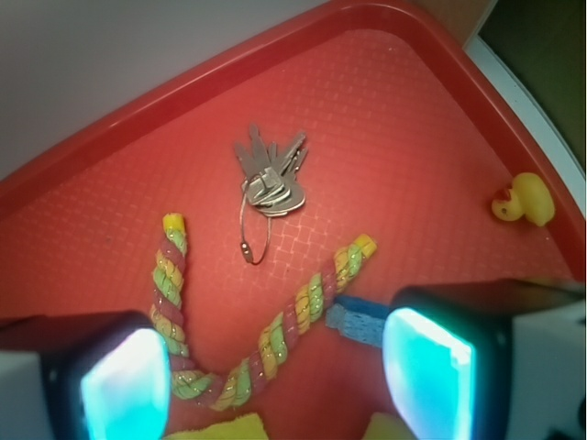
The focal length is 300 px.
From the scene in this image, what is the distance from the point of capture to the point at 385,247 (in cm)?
18.0

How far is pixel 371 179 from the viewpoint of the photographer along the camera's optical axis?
190mm

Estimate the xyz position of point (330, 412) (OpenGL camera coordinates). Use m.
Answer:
(0.029, -0.105, -0.164)

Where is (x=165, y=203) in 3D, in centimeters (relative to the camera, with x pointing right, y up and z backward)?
(-7.4, 1.3, -19.8)

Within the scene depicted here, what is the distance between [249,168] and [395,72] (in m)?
0.121

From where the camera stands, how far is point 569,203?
16.4cm

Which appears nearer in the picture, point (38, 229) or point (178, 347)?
point (178, 347)

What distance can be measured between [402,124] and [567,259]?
0.437 ft

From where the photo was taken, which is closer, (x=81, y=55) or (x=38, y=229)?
(x=81, y=55)

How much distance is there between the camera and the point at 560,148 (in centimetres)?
19.4

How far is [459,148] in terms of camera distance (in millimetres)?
189

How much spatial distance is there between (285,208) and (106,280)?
0.124 metres

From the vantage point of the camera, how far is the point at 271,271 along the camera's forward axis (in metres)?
0.183

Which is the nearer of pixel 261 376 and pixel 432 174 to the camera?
pixel 261 376

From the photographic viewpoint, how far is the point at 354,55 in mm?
208

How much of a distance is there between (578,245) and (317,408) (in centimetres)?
18.2

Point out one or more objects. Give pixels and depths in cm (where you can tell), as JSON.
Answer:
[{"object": "silver keys", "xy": [271, 173], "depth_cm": 18.2}, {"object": "thin wire ring", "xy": [254, 225]}]

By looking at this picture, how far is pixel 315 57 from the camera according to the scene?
0.688 ft
